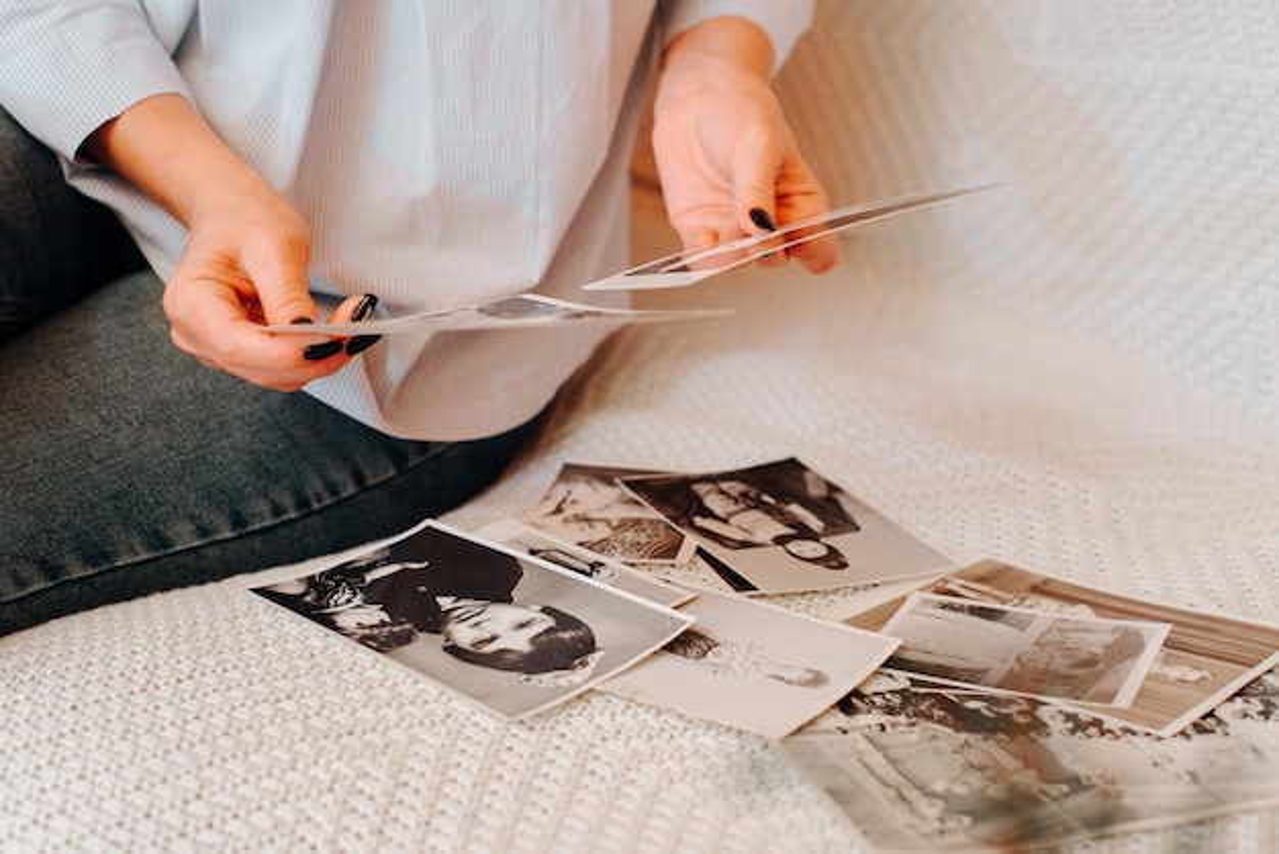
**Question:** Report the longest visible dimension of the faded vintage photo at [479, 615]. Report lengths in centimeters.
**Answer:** 19.4 centimeters.

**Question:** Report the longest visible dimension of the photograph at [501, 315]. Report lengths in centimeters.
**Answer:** 20.5 centimeters.

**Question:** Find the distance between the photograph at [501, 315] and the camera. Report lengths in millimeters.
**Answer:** 894 millimeters.

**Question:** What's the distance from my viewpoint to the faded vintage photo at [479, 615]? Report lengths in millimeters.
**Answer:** 923 millimeters.

